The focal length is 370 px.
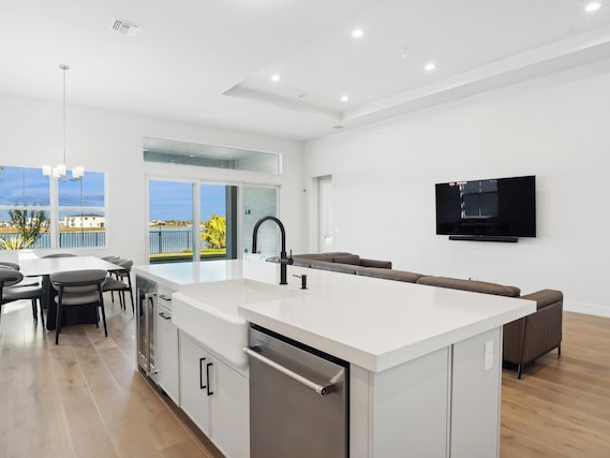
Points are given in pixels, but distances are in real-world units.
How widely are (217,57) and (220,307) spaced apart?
3.65m

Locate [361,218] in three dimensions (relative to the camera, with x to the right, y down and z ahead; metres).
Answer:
(1.20, -0.23, 7.94)

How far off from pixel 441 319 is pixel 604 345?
3.51 metres

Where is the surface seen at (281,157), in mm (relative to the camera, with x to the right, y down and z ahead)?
(-575, -1734, 9011)

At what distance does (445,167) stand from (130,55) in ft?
16.6

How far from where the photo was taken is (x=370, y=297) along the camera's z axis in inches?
69.0

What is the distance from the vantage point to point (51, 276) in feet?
12.0

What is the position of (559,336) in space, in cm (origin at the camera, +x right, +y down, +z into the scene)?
(228, 96, 343)

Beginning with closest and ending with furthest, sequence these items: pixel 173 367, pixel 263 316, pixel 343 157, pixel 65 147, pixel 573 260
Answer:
pixel 263 316 < pixel 173 367 < pixel 573 260 < pixel 65 147 < pixel 343 157

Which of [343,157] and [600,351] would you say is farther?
[343,157]

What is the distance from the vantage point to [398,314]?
144 centimetres

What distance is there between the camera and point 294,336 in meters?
1.26

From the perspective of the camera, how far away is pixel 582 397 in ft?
8.87

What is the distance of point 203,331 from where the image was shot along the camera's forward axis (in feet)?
5.81

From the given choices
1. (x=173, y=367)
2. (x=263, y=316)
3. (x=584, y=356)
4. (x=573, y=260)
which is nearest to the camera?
(x=263, y=316)

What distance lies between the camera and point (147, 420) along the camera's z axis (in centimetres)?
230

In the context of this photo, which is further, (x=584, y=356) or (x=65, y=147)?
(x=65, y=147)

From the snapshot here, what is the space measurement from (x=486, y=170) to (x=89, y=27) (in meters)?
5.61

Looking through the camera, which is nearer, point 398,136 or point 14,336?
point 14,336

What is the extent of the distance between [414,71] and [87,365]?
17.8ft

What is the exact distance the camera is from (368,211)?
7.80 metres

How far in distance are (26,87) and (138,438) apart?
223 inches

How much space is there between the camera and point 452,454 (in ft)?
4.54
